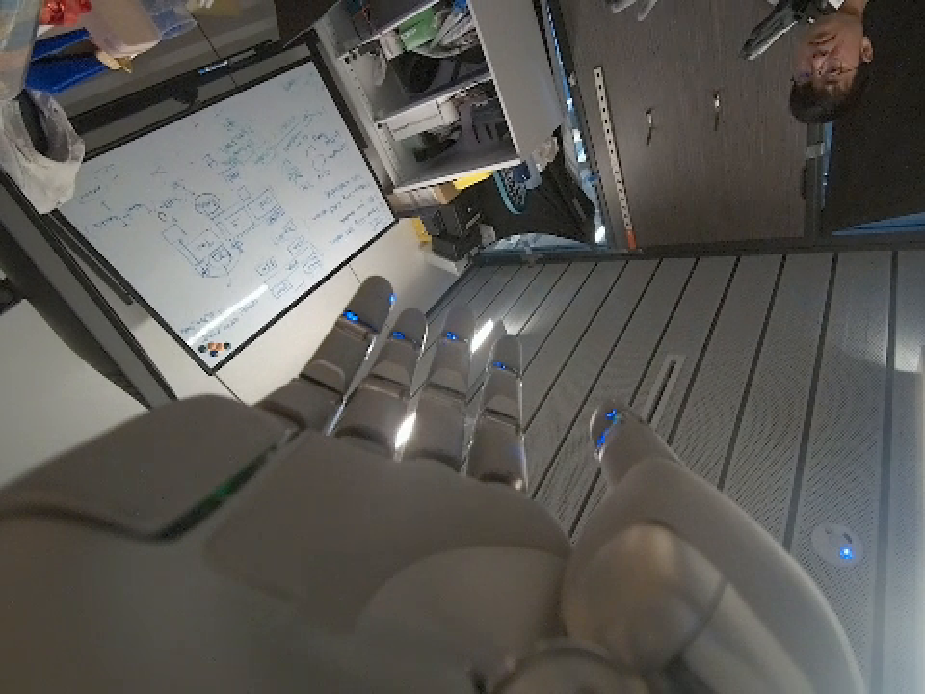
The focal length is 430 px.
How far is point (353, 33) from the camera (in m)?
2.059
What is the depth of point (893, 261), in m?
1.827
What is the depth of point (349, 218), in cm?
210.1
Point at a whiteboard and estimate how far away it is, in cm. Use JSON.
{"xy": [224, 203], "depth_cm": 170.7}
